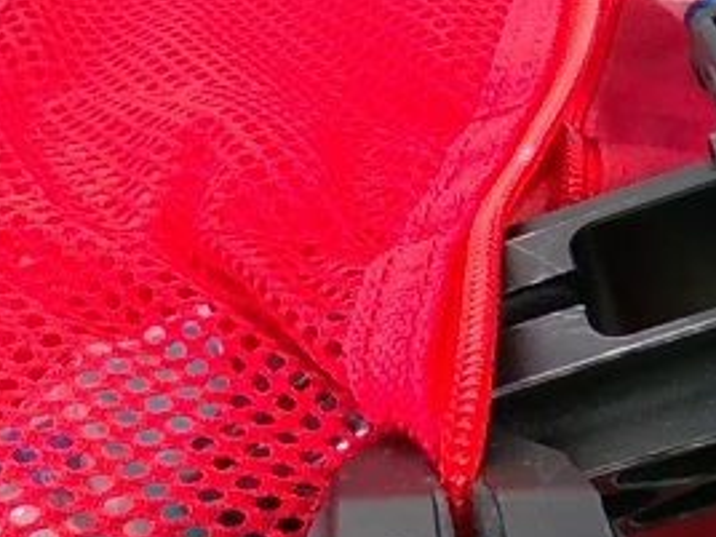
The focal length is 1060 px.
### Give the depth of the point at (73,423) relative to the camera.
121 mm

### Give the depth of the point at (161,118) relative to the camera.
163 mm

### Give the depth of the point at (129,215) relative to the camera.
150 mm

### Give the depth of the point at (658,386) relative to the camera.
106 mm

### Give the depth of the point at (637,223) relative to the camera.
116 mm

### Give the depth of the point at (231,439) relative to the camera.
121 mm

